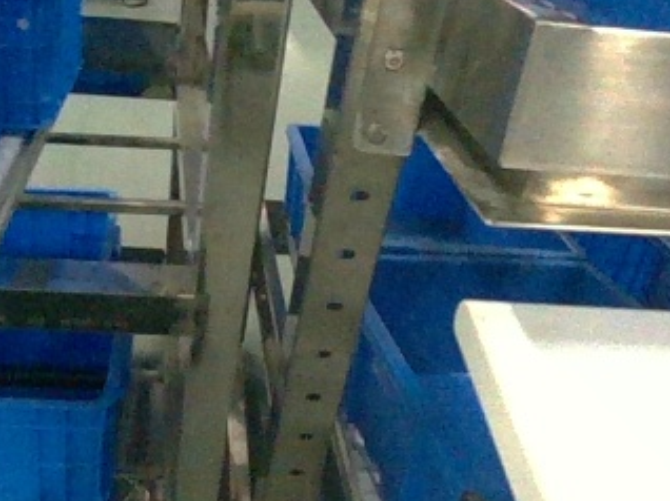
Q: Please verify whether the lens is less than 7 in from the point at column 576, row 499.
A: Nope
Q: Please verify whether the lens is less than 40 in from the point at column 367, row 188.
A: Yep
Q: Please verify whether the lens is less than 20 in from the point at column 228, row 375.
A: Nope
Q: Please verify whether the lens is less than 40 in from the point at column 529, row 177.
A: Yep
Q: Please verify whether the lens is less than 14 in from the point at column 504, row 308.
A: Nope
Q: Please verify whether the lens is less than 43 in from the point at column 386, row 127.
A: Yep
Q: camera to the point at column 11, row 118 distance pls
Give it in inches.
A: Looks like 33.0 in.
